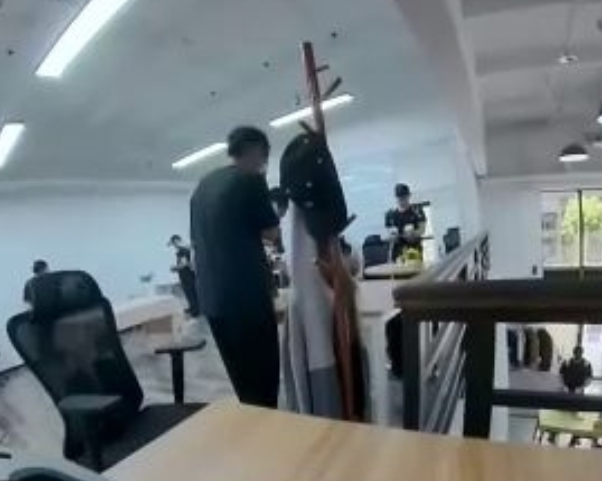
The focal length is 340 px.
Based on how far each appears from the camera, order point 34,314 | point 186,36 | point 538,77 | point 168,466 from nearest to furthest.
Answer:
point 168,466 < point 34,314 < point 186,36 < point 538,77

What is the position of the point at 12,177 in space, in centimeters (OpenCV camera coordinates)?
(-402.3, -111.6, 398.1)

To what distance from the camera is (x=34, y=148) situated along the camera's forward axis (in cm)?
422.2

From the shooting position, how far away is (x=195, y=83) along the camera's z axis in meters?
4.52

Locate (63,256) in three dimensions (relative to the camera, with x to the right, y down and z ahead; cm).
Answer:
(-352.1, 7.8, 442.6)

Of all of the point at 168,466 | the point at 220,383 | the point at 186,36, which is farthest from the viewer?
the point at 186,36

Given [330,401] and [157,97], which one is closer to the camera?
[330,401]

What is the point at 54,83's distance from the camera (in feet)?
11.25

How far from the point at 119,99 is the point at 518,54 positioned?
17.445 ft

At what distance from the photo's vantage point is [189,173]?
20.180 feet

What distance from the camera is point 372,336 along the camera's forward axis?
5.279 feet

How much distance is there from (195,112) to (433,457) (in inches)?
239.24

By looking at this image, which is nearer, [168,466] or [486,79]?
[168,466]

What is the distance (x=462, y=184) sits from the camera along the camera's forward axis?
4866 millimetres

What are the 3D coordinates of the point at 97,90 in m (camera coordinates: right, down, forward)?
(-2.523, -2.034, 3.922)

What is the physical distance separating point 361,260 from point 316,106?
4.36 m

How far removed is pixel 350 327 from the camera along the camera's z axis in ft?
3.30

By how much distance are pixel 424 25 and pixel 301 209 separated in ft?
4.40

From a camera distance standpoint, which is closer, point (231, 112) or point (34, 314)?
point (34, 314)

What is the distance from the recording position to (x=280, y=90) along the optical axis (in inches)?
197.61

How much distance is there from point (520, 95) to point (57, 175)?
23.535ft

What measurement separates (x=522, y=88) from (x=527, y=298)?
5.71 m

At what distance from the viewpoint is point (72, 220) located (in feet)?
15.12
